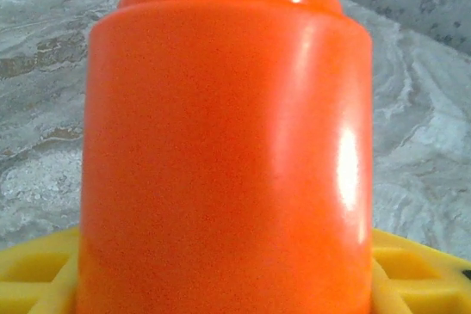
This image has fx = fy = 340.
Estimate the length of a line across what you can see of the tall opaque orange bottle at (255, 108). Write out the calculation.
True size ≈ 4.9 cm
Edges: (86, 108), (370, 108)
Size in the image = 370 − 86 = 284 px
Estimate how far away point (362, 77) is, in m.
0.056
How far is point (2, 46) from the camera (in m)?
0.332
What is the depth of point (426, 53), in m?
0.522
